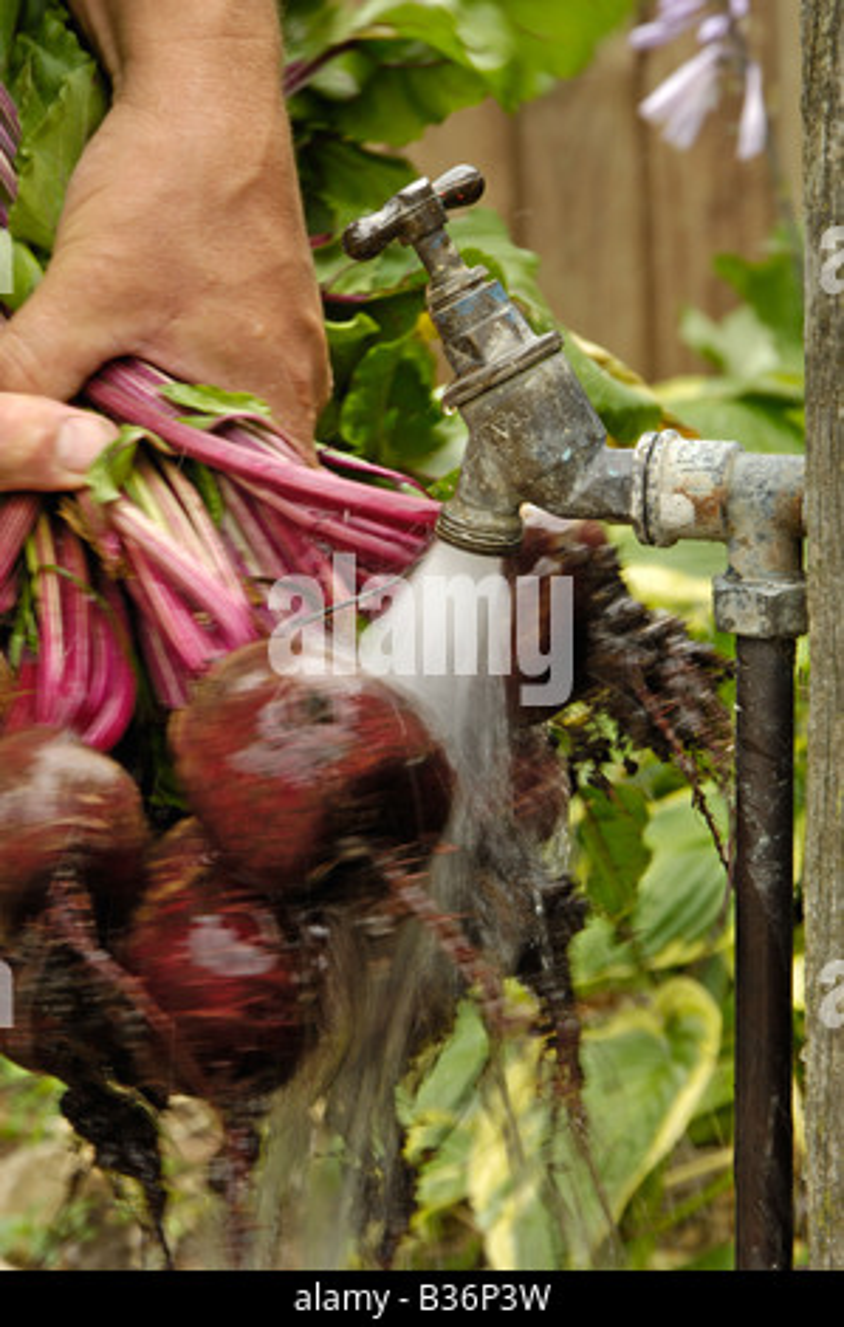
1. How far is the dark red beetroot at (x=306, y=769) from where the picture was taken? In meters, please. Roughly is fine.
Roughly 0.74 m.
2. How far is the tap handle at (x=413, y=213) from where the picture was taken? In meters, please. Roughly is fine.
Roughly 0.77 m.
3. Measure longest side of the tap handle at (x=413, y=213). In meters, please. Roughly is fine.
I'd say 0.05 m.
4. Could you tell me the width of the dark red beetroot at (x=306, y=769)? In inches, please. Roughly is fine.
Looks like 3 in.
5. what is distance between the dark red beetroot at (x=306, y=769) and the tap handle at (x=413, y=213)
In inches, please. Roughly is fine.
Straight line: 7 in.
